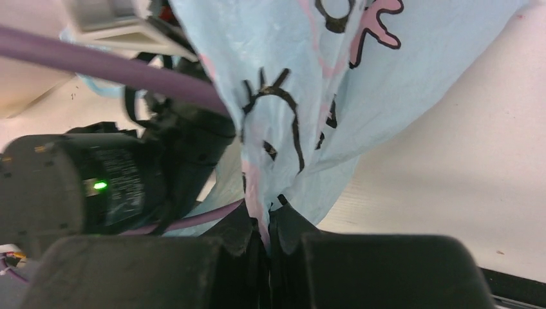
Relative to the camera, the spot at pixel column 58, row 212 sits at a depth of 11.3 centimeters.
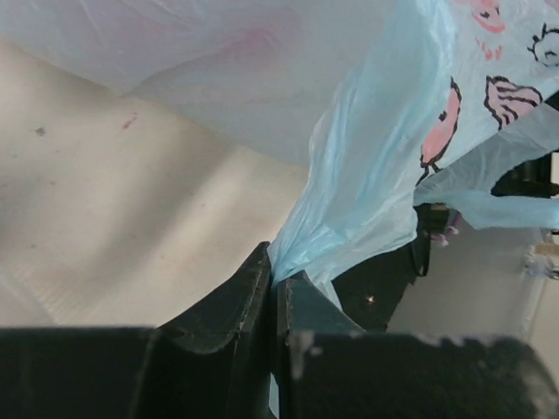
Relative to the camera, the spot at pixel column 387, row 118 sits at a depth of 13.6 centimeters.
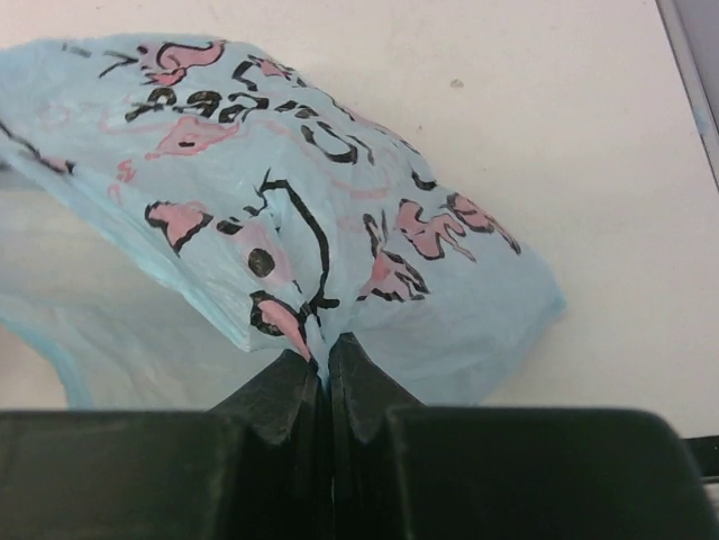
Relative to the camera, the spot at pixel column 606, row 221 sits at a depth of 40.1 centimeters.
